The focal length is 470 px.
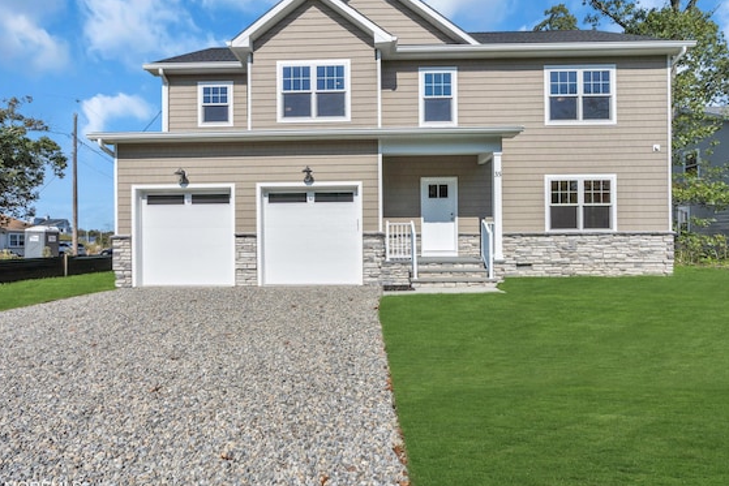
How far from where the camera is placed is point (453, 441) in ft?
10.8

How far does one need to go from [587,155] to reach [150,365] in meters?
11.7

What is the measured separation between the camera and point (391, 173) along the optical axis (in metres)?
12.6

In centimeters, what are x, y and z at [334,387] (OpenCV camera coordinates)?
(-28, 138, 450)

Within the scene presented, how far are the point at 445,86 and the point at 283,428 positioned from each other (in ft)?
36.7

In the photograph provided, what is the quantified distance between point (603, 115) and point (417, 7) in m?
5.91

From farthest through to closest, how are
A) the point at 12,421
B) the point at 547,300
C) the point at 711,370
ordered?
the point at 547,300 > the point at 711,370 > the point at 12,421

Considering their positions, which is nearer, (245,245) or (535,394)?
(535,394)

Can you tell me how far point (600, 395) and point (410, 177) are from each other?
905cm

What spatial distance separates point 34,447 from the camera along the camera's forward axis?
3399mm

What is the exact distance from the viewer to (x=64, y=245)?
37153 millimetres

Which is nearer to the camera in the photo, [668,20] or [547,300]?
[547,300]

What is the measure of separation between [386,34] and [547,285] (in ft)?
23.9

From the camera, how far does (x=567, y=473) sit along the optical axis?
2801 millimetres

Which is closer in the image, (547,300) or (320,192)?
(547,300)

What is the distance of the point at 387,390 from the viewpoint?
444 centimetres

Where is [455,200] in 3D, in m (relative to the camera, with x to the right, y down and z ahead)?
(2.46, -1.16, 12.60)

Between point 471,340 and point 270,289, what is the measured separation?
5.73 metres

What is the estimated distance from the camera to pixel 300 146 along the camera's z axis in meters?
11.2

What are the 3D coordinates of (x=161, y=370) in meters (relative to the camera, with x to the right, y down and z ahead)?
(-2.19, 1.37, 5.10)

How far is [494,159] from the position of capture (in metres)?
11.0

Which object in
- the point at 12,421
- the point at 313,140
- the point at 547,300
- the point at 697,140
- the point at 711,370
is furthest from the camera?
the point at 697,140

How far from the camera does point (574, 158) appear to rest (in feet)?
41.1
